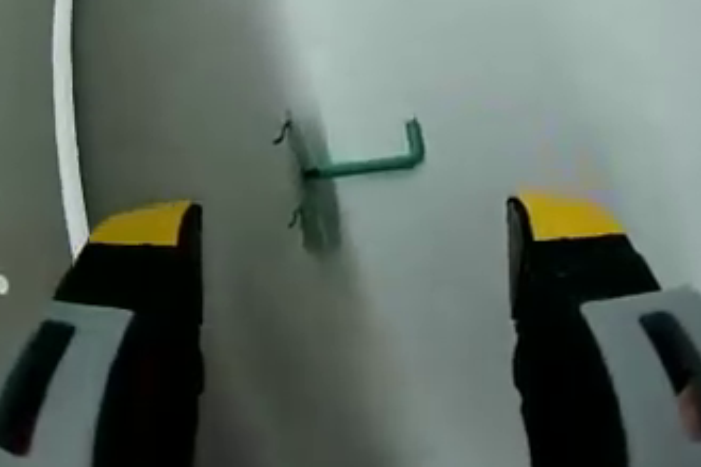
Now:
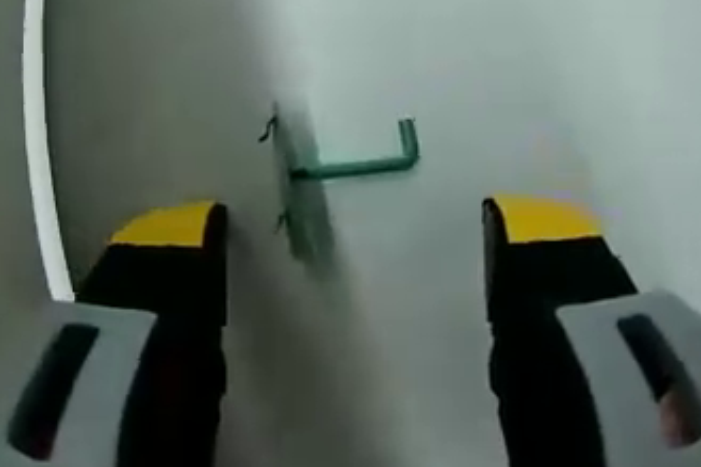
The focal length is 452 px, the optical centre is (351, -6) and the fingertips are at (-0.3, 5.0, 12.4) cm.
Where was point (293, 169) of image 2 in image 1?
[306, 169]
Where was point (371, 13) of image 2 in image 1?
[378, 21]
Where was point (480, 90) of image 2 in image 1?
[485, 92]
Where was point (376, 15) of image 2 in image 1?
[382, 23]
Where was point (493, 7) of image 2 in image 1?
[497, 12]
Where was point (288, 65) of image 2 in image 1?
[300, 71]
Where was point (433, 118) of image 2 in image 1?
[440, 119]
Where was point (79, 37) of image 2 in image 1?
[106, 52]
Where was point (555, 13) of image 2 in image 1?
[559, 17]
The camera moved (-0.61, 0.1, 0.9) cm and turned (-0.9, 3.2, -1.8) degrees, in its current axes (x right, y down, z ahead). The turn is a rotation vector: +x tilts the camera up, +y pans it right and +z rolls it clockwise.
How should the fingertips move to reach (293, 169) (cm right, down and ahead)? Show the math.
Same point in image 1: (306, 169)
Lens distortion: too large to triangulate
Depth: about 12.7 cm
Right of the camera: about -1.7 cm
Down from the camera: about 5.2 cm
Offset = (right, down, depth) - fingertips = (-1.7, 5.2, 12.7) - (-0.3, 5.0, 12.4) = (-1.4, 0.2, 0.3) cm
Would the fingertips close on that exact spot? yes
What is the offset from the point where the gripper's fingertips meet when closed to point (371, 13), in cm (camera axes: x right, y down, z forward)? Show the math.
Same point in image 1: (378, 21)
Lens distortion: small
With the camera's turn undone = (378, 21) rotated by (0.9, -3.2, 1.8) degrees = (352, 14)
Disparity in x = 352 - 371 = -19 px
Pixels from centre = 352 - 351 = 1 px
Depth = (focal length * move right - pixels from centre * move ahead) / disparity = (452 * (-0.61) - 1 * 0.9) / (-19) = (-275.72 - 0.9) / (-19) = -276.62 / (-19) = 14.6 cm
Right of the camera = (x - centre x) * depth / focal length = (371 - 351) * 14.6 / 452 = 0.6 cm
Down from the camera = (y - centre y) * depth / focal length = (13 - (-6)) * 14.6 / 452 = 0.6 cm
Offset = (right, down, depth) - fingertips = (0.6, 0.6, 14.6) - (-0.3, 5.0, 12.4) = (0.9, -4.4, 2.2) cm
Would the fingertips close on that exact spot? no
